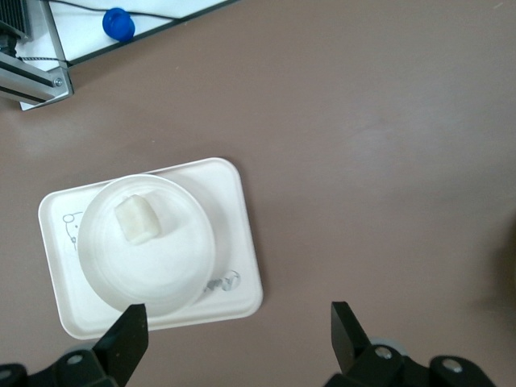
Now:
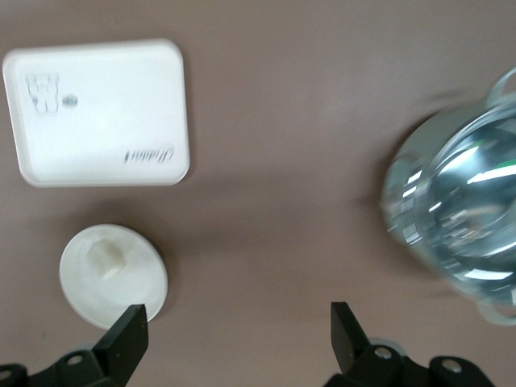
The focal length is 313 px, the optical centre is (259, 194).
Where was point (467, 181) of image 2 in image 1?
out of view
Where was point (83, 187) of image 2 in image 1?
hidden
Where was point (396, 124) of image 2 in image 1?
[508, 207]
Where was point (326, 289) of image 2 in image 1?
out of view
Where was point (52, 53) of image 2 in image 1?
[90, 186]
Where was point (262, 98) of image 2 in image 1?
[338, 201]
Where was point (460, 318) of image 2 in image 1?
out of view
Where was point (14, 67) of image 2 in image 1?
[50, 207]
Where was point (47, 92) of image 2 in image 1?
[87, 229]
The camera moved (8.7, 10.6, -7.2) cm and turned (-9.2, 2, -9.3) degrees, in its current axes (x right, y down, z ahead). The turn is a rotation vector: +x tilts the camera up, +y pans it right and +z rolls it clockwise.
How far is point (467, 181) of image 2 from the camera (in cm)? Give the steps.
Same point in image 1: out of view, so can't triangulate
Estimated depth ≈ 44.2 cm
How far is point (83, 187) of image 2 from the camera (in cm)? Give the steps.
Same point in image 1: hidden, so can't triangulate
Estimated depth ≈ 54.3 cm
